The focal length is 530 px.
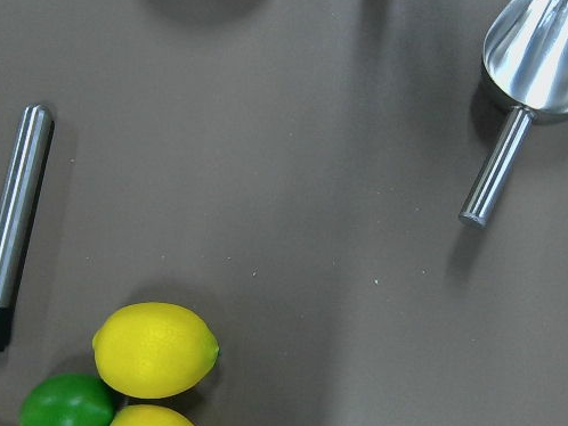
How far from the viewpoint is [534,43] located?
1.288 ft

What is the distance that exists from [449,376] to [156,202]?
0.271 meters

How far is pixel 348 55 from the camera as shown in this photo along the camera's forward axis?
1.455 feet

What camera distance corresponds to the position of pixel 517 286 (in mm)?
395

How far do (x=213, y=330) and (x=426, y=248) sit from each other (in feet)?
0.589

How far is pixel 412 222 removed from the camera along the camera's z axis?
414mm

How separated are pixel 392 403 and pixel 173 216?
22.7cm

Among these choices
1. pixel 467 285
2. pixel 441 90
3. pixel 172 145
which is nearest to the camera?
pixel 467 285

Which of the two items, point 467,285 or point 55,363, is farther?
point 55,363

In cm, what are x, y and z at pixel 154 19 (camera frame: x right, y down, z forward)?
(-11.6, -17.4, 47.6)

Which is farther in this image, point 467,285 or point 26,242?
point 26,242

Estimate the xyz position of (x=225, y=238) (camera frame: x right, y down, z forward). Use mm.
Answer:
(-48, 21, 436)

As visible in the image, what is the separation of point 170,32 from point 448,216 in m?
0.291

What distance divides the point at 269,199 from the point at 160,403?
180 mm

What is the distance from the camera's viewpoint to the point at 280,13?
1.506 ft

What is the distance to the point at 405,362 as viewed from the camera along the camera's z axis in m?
0.400

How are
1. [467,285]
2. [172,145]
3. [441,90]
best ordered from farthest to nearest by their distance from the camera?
[172,145]
[441,90]
[467,285]

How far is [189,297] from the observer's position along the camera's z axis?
0.433m

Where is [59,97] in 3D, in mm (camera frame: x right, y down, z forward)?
(-199, -103, 478)

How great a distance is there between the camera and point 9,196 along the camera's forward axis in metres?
0.447

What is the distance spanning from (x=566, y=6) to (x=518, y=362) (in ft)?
0.928

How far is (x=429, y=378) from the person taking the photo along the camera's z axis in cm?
39.5
